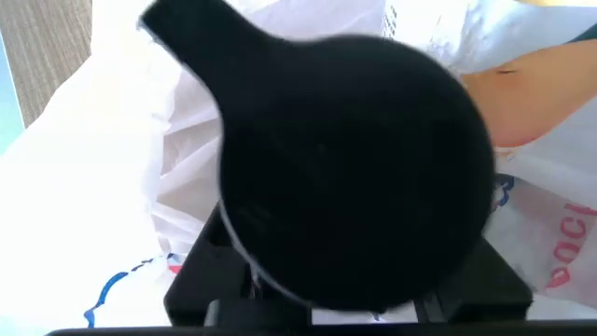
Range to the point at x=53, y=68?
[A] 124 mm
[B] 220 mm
B
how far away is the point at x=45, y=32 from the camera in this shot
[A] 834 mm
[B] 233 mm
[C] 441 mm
B
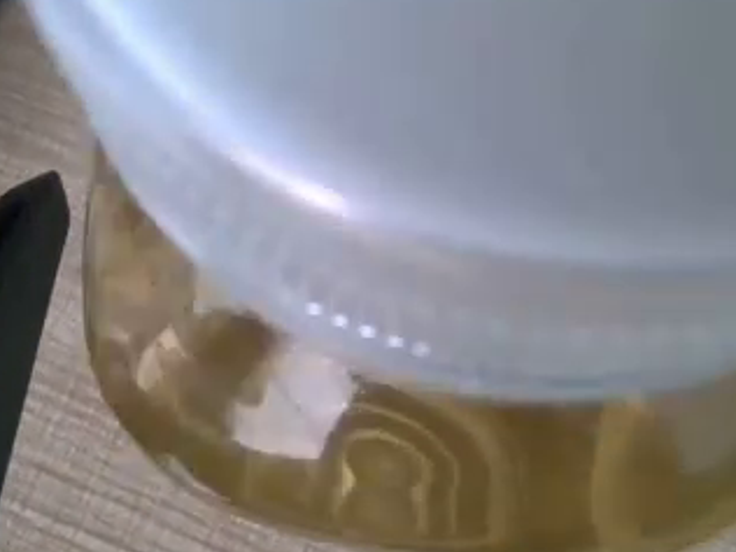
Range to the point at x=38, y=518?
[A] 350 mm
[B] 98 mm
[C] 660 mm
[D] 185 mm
D
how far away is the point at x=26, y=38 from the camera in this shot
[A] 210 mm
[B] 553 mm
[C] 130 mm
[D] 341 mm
A
